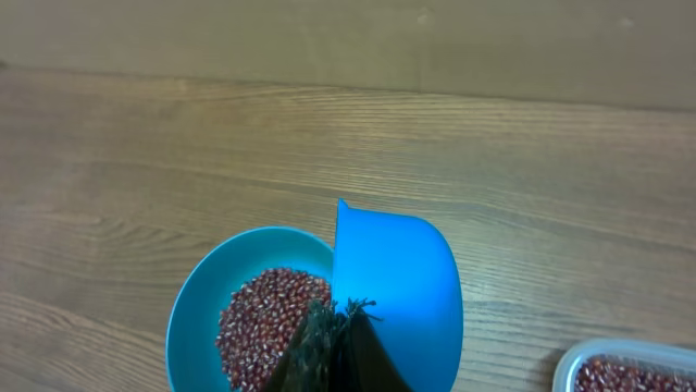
if the hand moves 0.37 m straight ahead, does it still fall short of the bowl @ <266, 248>
True or false?
False.
how far sideways is the bowl @ <266, 248> from the tool tip
In m, please.
Left 0.076 m.
